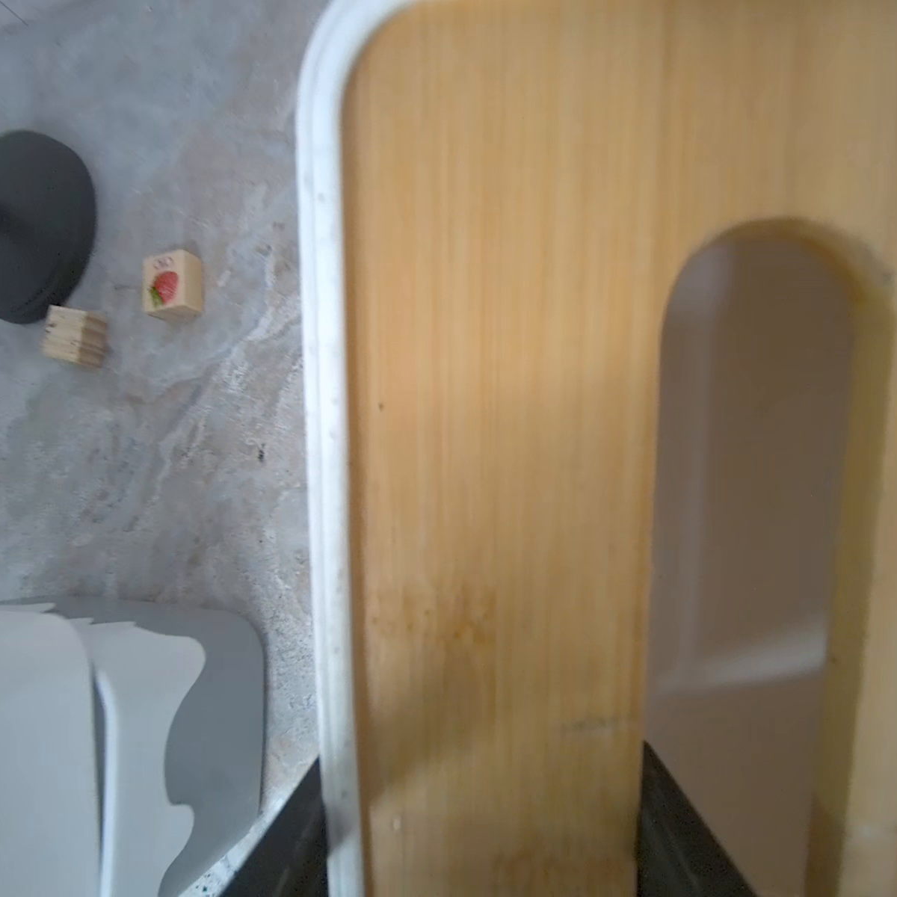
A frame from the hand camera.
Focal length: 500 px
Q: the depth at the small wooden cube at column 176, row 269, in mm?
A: 288 mm
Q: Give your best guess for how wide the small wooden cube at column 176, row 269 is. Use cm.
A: 3.4 cm
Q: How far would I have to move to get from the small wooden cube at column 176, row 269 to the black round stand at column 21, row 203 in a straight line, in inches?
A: 5.4 in
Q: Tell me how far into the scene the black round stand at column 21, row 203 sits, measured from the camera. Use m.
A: 0.323 m
